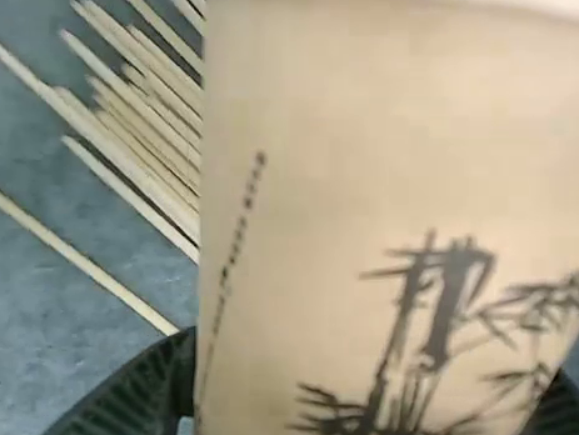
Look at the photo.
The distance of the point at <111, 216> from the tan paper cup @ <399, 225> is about 0.24 metres.
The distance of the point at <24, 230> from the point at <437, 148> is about 0.28 metres.
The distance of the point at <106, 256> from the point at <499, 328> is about 0.24 metres.
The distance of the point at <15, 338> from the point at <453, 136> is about 0.29 metres.
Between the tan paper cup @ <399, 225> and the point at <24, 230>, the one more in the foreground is the tan paper cup @ <399, 225>.
